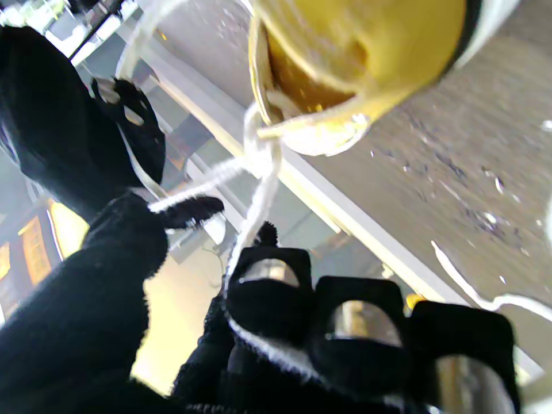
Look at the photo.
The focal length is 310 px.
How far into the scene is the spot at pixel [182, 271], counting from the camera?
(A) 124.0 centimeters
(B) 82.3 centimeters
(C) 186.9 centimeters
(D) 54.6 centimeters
D

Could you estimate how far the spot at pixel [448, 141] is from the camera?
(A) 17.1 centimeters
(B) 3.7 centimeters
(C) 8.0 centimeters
A

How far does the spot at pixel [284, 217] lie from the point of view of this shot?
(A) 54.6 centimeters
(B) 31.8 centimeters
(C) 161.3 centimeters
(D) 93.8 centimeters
A

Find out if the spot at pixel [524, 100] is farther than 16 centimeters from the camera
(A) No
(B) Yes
A

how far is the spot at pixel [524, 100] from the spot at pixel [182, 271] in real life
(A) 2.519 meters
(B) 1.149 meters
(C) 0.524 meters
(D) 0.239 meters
C

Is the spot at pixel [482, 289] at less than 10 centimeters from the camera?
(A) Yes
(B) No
B

